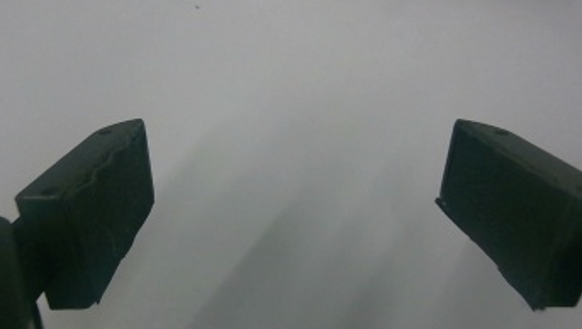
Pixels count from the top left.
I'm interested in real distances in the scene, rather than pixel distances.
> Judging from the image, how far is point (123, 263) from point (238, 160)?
2 inches.
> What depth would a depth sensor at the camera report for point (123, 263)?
5 inches.
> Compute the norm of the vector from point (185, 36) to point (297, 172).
4 inches.
